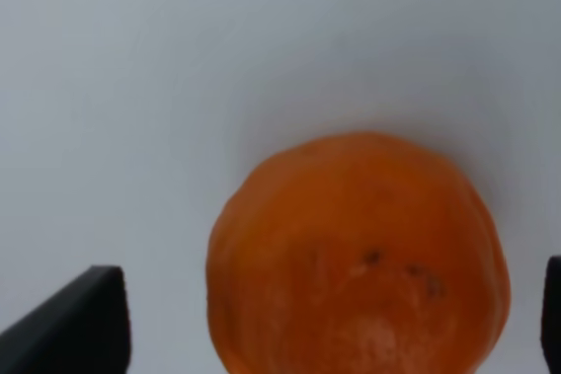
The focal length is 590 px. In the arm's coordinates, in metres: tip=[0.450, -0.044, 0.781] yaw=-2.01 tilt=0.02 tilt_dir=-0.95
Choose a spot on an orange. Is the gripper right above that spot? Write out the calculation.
Orange: pixel (356, 258)
Where the gripper would land: (335, 292)
Offset right in the picture ~ 0.004 m
Offset up in the picture ~ 0.005 m
Picture right, in the arm's axes = (cos(yaw), sin(yaw)) = (cos(-2.01), sin(-2.01)) = (-0.425, -0.905)
Picture up, in the arm's axes = (-sin(yaw), cos(yaw)) = (0.905, -0.425)
Move = offset right * picture right + offset up * picture up = 0.004 * (-0.425, -0.905) + 0.005 * (0.905, -0.425) = (0.003, -0.006) m
New position = tip + move = (0.450, -0.044) + (0.003, -0.006) = (0.453, -0.050) m
Length of the move = sqrt(0.003**2 + (-0.006)**2) = 0.007 m
Lined up (within 0.02 m)? 0.007 < 0.02, so yes
